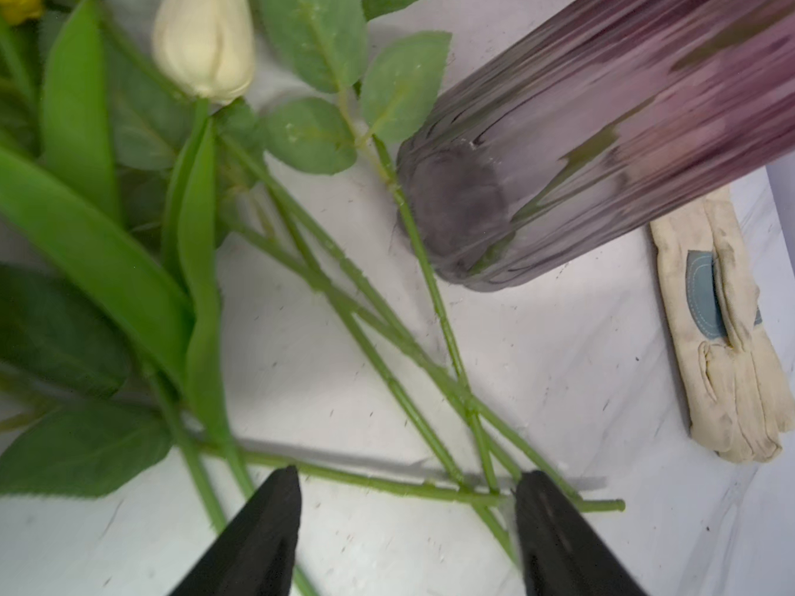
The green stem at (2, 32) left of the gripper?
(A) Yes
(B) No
A
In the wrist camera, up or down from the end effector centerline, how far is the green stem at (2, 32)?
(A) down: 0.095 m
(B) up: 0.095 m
B
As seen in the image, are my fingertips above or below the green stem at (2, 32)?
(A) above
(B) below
B
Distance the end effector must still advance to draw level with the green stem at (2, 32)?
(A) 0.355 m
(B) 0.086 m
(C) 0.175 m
B
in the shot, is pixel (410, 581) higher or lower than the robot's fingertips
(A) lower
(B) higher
A
